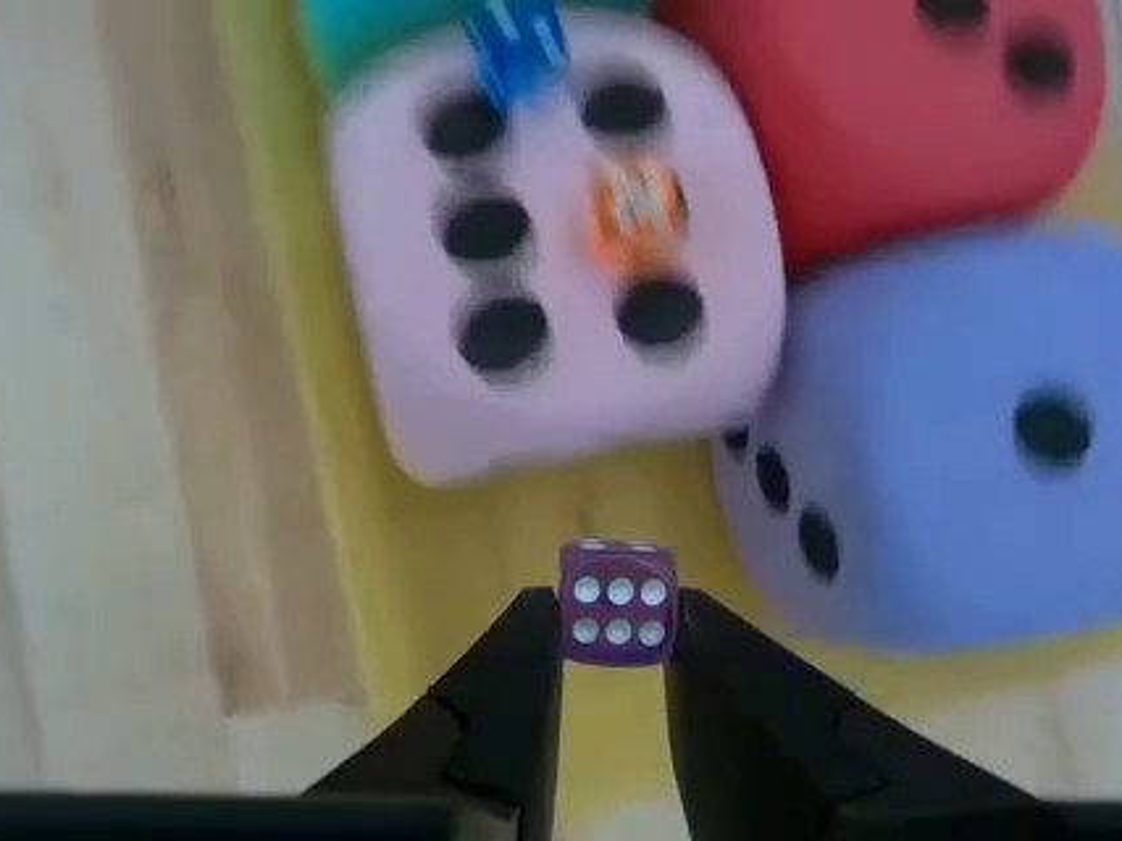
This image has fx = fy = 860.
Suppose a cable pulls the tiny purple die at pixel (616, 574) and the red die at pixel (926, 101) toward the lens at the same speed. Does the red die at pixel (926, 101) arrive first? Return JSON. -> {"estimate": "no"}
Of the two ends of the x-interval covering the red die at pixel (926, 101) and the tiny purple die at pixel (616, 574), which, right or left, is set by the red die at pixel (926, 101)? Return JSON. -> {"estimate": "right"}
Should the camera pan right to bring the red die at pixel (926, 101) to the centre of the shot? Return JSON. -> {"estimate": "yes"}
